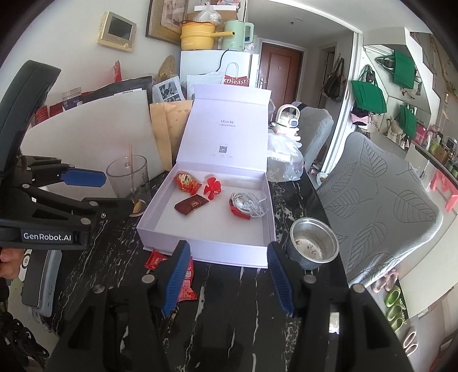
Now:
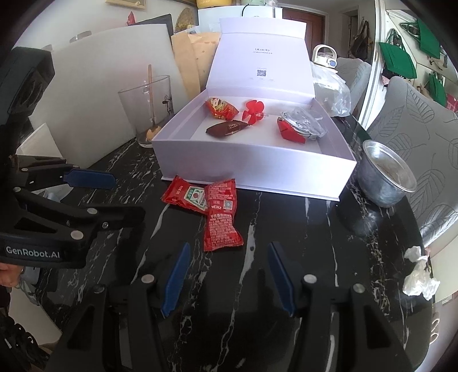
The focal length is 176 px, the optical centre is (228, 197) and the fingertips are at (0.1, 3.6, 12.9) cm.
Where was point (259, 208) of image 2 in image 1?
[208, 275]
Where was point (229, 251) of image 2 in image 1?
[188, 302]
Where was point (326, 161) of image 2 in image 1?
[252, 249]
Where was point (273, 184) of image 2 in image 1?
[218, 259]
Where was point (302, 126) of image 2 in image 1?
[247, 208]
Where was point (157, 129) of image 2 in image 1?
[138, 205]
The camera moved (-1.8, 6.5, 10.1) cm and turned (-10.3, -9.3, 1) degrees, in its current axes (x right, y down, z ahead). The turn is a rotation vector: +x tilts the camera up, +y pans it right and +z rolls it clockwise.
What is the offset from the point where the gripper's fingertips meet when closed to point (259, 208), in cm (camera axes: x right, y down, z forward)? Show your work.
Same point in image 1: (208, 275)
Lens distortion: too large to triangulate
Estimated depth ≈ 18.3 cm
Right of the camera = (x − centre x) × depth ÷ focal length = (259 − 228) × 18.3 ÷ 176 = 3.2 cm
Down from the camera = (y − centre y) × depth ÷ focal length = (208 − 197) × 18.3 ÷ 176 = 1.1 cm
From the fingertips = (right, down, depth) − fingertips = (3.2, 1.1, 18.3) − (0.1, 3.6, 12.9) = (3.1, -2.5, 5.4) cm
Between the fingers? no
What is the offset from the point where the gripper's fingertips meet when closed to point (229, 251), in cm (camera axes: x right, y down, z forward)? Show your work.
Same point in image 1: (188, 302)
Lens distortion: too large to triangulate
Estimated depth ≈ 15.3 cm
Right of the camera = (x − centre x) × depth ÷ focal length = (229 − 228) × 15.3 ÷ 176 = 0.1 cm
Down from the camera = (y − centre y) × depth ÷ focal length = (251 − 197) × 15.3 ÷ 176 = 4.7 cm
From the fingertips = (right, down, depth) − fingertips = (0.1, 4.7, 15.3) − (0.1, 3.6, 12.9) = (0.0, 1.1, 2.4) cm
Between the fingers? no
